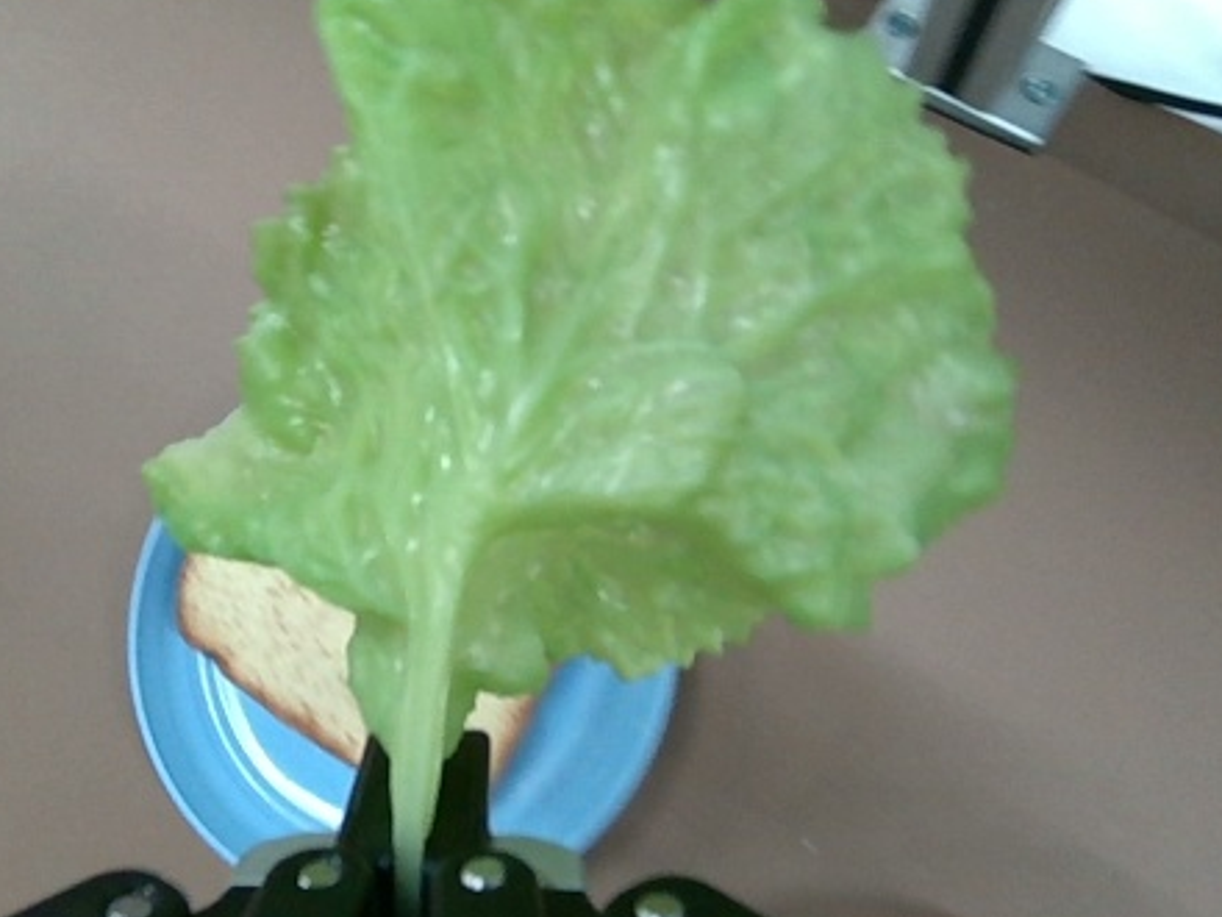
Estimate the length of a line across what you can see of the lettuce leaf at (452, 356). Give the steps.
Real size ~ 11.5 cm
Edges: (174, 531), (897, 79)
Size in pixels = sqrt((897 - 174)**2 + (531 - 79)**2) = 853 px
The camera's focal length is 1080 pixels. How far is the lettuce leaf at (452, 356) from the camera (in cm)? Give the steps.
Depth = focal length * real size / size in pixels = 1080 * 11.5 / 853 = 14.6 cm
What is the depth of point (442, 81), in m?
0.13
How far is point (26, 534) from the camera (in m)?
0.43
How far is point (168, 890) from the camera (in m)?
0.12
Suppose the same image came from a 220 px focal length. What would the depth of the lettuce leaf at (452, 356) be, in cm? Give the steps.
Depth = focal length * real size / size in pixels = 220 * 11.5 / 853 = 3.0 cm
